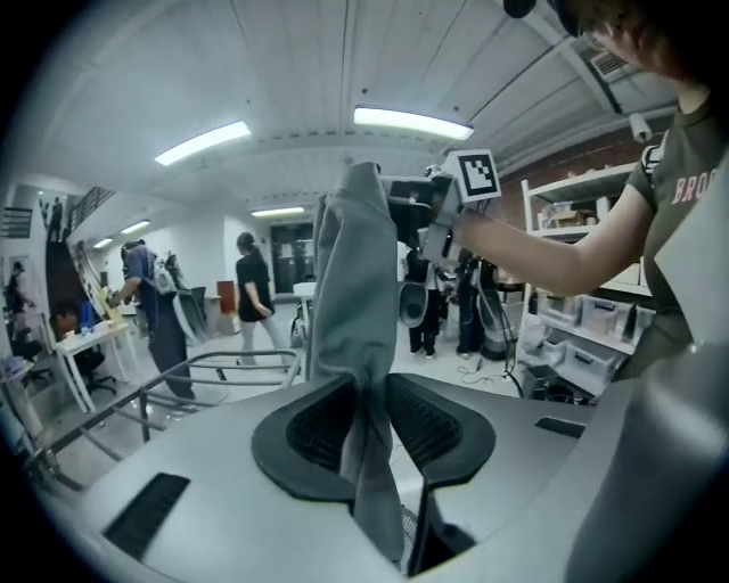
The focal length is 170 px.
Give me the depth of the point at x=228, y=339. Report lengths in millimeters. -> Roughly 2501 millimeters.
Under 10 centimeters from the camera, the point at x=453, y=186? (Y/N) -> N
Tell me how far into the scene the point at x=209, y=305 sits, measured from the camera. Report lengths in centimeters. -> The depth is 261.3 centimeters.
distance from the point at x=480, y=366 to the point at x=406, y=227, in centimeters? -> The distance is about 204.4 centimeters.
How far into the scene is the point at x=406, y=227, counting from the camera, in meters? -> Maybe 0.230 meters.
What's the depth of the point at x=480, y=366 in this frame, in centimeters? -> Around 162.6 centimeters.
